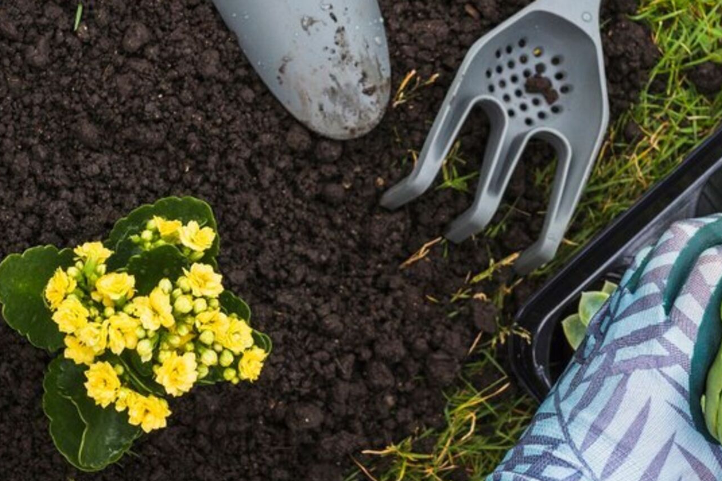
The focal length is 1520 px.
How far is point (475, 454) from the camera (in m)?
0.888
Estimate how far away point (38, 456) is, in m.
0.808
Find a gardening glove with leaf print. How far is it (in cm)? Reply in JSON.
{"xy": [629, 408], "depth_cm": 76.0}
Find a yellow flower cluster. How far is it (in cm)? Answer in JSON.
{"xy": [151, 325], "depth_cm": 68.4}
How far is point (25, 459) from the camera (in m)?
0.805
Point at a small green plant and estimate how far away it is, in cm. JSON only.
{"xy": [130, 326], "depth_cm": 68.4}
